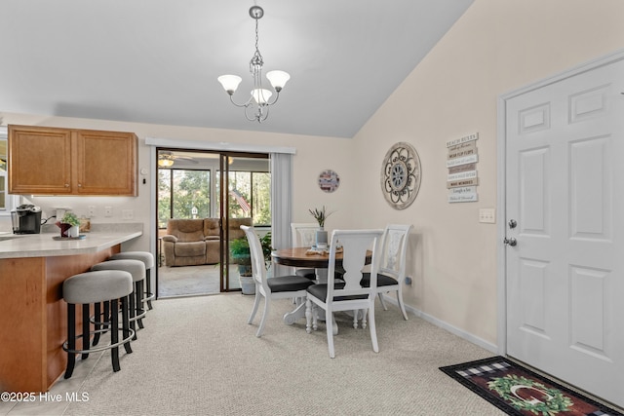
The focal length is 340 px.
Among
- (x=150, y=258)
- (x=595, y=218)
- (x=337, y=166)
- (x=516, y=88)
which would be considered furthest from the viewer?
(x=337, y=166)

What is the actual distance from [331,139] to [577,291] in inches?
144

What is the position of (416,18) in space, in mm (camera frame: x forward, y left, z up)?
(3119, -950, 1715)

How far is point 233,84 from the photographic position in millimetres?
2672

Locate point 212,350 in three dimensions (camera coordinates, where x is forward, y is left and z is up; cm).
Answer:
(280, 81, -116)

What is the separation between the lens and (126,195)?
4039 millimetres

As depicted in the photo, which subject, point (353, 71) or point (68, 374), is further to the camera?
point (353, 71)

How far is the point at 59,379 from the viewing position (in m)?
2.32

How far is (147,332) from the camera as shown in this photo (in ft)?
10.5

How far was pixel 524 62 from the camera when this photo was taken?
255 cm

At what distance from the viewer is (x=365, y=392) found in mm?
2156

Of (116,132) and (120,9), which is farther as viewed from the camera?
(116,132)

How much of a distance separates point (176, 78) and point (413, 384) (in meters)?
3.56

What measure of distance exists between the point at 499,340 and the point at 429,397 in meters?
1.00

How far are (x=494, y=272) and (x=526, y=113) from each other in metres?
1.24

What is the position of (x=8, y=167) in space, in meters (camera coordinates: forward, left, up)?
(3.58, 3.16, 0.43)

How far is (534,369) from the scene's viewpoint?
2467mm

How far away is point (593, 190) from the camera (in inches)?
82.6

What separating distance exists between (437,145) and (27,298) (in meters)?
3.50

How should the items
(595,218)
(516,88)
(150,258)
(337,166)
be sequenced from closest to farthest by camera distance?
(595,218) → (516,88) → (150,258) → (337,166)

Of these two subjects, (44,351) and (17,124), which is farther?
(17,124)

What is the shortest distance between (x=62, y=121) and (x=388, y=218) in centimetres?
404

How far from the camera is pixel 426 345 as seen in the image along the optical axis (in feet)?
9.53
